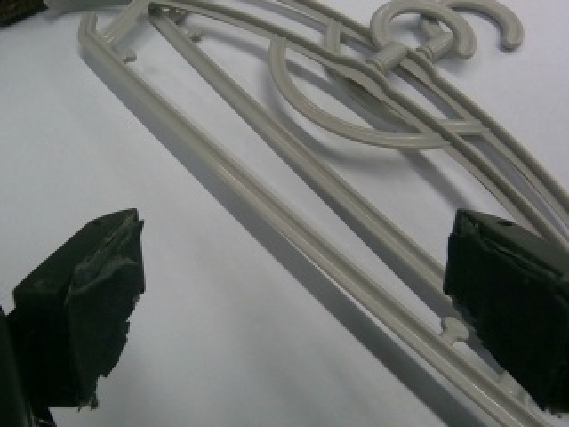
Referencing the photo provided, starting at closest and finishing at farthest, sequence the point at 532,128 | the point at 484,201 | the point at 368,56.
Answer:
the point at 484,201 → the point at 532,128 → the point at 368,56

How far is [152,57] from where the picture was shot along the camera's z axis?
250 millimetres

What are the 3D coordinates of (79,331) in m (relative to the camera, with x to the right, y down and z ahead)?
(-0.036, 0.020, 0.064)

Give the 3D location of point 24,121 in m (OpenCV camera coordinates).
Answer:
(-0.159, -0.056, 0.224)

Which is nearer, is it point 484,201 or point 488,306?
point 488,306

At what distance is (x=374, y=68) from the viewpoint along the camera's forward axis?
221 mm

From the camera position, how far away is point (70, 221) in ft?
0.634

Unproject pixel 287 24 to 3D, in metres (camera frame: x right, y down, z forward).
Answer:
(0.001, -0.131, 0.266)

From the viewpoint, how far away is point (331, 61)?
0.763ft

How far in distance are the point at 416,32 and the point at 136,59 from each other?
0.613ft

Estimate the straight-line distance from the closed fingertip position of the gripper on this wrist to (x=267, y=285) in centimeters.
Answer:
7.3

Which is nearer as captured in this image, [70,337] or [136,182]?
[70,337]

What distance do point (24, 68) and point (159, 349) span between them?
8.37 inches

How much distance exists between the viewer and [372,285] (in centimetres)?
17.5

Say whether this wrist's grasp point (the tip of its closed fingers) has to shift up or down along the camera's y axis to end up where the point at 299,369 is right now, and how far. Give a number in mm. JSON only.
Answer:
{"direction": "down", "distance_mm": 59}

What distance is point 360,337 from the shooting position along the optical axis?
0.170m

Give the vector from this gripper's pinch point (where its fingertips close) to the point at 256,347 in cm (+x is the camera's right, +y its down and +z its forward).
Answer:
(-1.3, 5.2, 5.4)

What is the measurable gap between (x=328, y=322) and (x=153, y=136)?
0.142 meters

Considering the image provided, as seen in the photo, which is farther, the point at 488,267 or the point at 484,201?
the point at 484,201

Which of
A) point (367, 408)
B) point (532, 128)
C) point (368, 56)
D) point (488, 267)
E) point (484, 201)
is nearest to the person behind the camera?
point (488, 267)

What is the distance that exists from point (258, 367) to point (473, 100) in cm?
19.4

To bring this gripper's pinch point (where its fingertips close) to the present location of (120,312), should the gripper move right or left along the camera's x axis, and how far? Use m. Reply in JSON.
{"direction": "left", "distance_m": 0.035}

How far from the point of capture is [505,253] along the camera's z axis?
7.9 cm

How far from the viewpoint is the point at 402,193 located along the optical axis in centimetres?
20.4

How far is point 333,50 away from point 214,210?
0.130 m

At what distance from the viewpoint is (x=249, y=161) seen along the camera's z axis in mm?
213

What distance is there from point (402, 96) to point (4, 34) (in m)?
0.275
